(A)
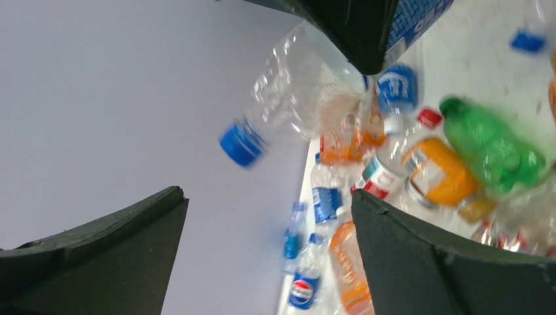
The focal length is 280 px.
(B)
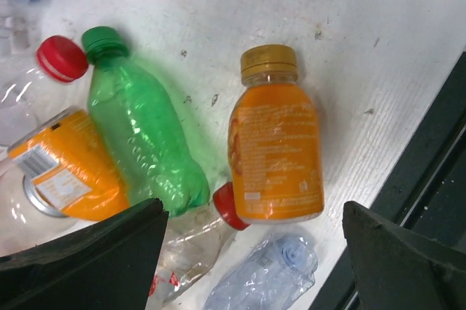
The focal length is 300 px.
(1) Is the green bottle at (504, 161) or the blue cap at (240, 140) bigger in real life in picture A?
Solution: the green bottle
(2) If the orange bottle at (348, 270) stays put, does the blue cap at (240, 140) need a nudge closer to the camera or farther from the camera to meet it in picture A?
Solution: farther
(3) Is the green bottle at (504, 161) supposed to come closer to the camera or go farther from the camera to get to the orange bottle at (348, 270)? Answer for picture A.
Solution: farther
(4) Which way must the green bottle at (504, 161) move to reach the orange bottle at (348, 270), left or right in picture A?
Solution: left
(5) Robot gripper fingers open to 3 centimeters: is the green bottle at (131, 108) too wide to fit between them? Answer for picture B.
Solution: yes
